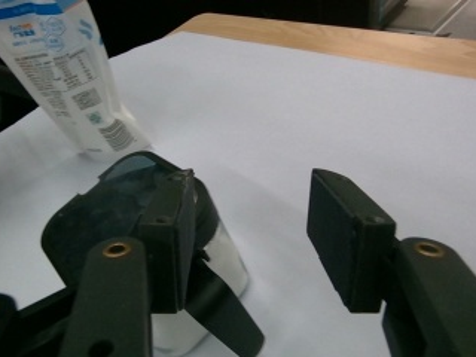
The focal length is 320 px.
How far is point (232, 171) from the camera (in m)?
0.28
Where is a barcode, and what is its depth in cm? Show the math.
Pixel: (119, 137)
Endpoints: (110, 125), (125, 147)
Size in pixels = sqrt((125 - 110)**2 + (147 - 125)**2) = 27 px
Real size ~ 2.7 cm
Depth = focal length * real size / size in pixels = 320 * 2.7 / 27 = 32.0 cm
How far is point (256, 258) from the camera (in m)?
0.21
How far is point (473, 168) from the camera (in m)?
0.21
